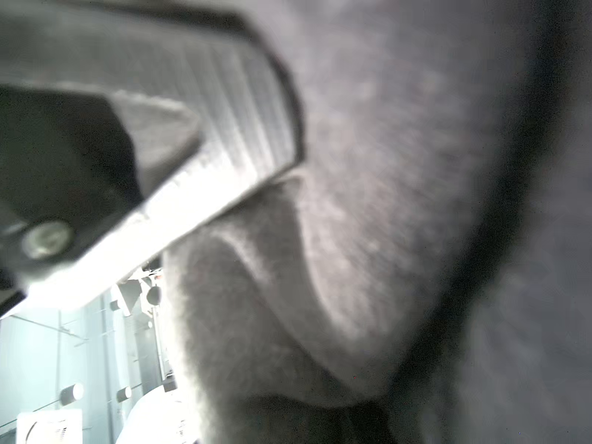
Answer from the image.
Question: What depth would a depth sensor at the camera report for pixel (353,382) (inches)? Leave out the unit.
Answer: 2.5

Question: For the log: distance between pixel (370,402) and pixel (341,408) (inches)? Leave out the unit.
Answer: 0.3

Question: i need the depth for pixel (341,408)
Use inches. Leave out the unit.
Answer: 2.7

Question: Please determine how far apart pixel (365,418) and pixel (232,388) are. Use inches. Leave out the unit.
Answer: 1.4

Question: Length of the straight line joining pixel (97,292) and pixel (353,382) (inches)? Leave out the unit.
Answer: 3.1

Question: How far back from the lens is pixel (97,292) (inches)? Leave out the unit.
Answer: 2.9

Question: How far back from the lens is pixel (360,406) (inches)? Leave out the unit.
Answer: 2.7

